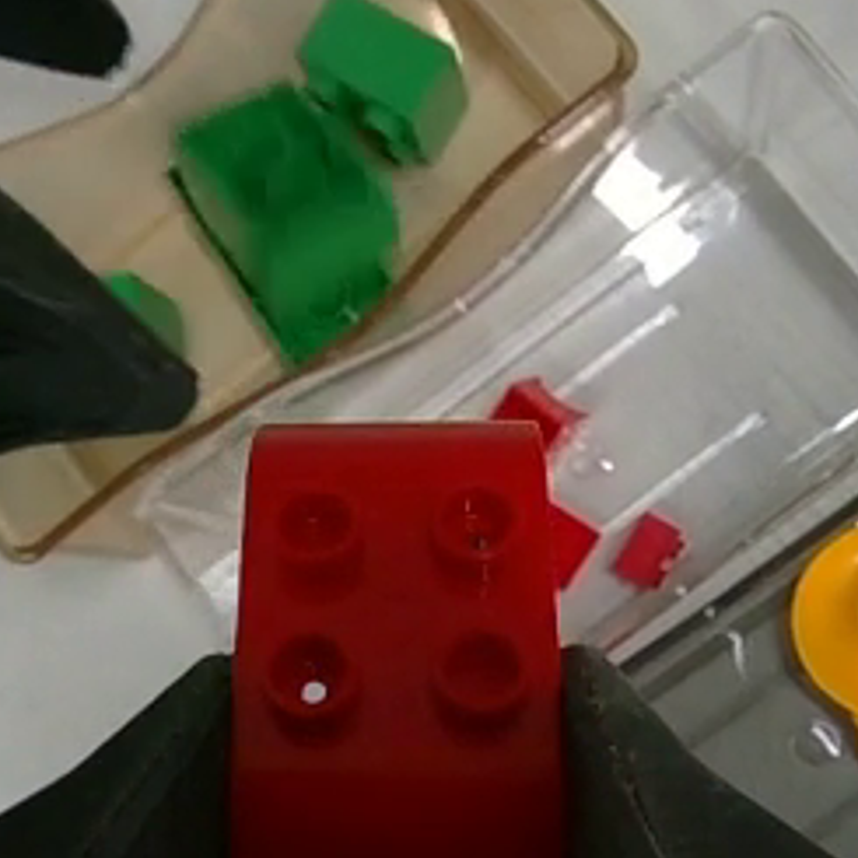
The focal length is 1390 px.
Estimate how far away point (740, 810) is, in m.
0.097
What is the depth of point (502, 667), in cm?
13.3
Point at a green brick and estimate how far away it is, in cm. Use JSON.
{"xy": [372, 71], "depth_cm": 30.5}
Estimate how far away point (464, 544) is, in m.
0.141
